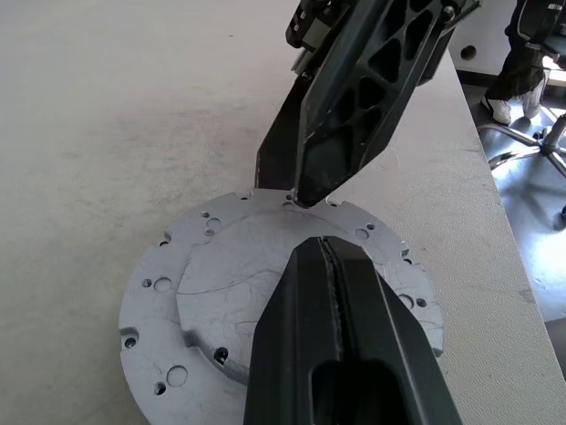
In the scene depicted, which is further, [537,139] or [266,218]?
[537,139]

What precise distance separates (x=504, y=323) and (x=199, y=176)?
151 millimetres

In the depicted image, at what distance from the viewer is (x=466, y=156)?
0.704 ft

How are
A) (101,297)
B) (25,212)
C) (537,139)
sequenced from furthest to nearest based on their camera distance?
(537,139) → (25,212) → (101,297)

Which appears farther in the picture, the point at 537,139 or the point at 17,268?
the point at 537,139

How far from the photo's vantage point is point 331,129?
0.098m

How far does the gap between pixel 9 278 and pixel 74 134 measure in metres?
0.097

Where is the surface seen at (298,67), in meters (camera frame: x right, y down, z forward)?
(0.006, -0.059, 0.146)

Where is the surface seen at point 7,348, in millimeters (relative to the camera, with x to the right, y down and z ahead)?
(-94, 47, 122)

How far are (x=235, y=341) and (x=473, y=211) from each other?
0.473 feet

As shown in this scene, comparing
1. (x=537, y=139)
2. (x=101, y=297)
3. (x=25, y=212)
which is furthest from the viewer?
(x=537, y=139)

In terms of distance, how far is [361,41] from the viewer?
3.63 inches

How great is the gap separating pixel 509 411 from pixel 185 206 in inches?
5.81

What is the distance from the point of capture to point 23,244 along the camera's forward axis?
15.2 cm

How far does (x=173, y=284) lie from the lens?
11.5 cm

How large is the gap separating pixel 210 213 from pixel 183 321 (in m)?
0.054

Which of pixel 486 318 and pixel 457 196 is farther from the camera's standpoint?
pixel 457 196

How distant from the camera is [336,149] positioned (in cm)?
10.2

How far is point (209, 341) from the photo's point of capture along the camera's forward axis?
0.095 metres

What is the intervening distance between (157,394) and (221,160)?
5.05 inches

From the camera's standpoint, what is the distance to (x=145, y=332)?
0.341 ft

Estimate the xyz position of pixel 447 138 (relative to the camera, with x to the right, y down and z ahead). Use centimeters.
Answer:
(10.4, -4.7, 22.7)

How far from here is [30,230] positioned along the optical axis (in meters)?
0.158
